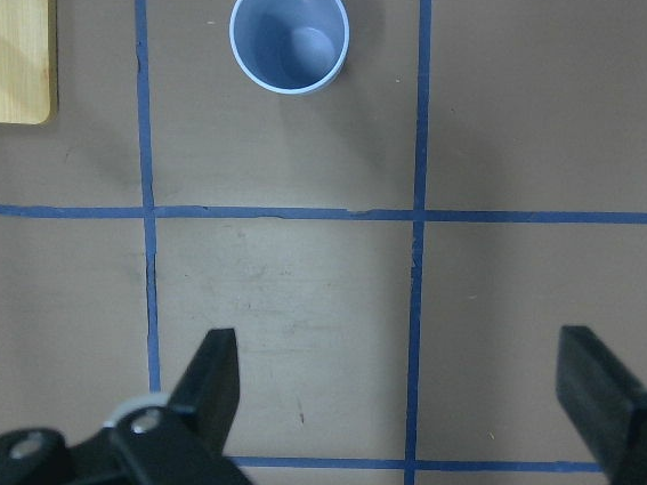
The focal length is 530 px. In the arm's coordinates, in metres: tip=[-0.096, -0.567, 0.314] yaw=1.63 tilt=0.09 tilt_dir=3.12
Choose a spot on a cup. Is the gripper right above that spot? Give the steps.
Cup: pixel (289, 23)
Where the gripper would land: (377, 212)
Error right in the picture ≈ -0.070 m
Error up in the picture ≈ 0.157 m
Picture right, in the arm's axes = (cos(yaw), sin(yaw)) = (cos(1.63), sin(1.63)) = (-0.059, 0.998)
Picture up, in the arm's axes = (-sin(yaw), cos(yaw)) = (-0.998, -0.059)
Move = error right × picture right + error up × picture up = -0.070 × (-0.059, 0.998) + 0.157 × (-0.998, -0.059) = (-0.153, -0.079) m
Target = tip + move = (-0.096, -0.567) + (-0.153, -0.079) = (-0.249, -0.646) m
Distance to move = √((-0.153)² + (-0.079)²) = 0.172 m
Lined up (within 0.02 m)? 0.172 ≥ 0.02, so no
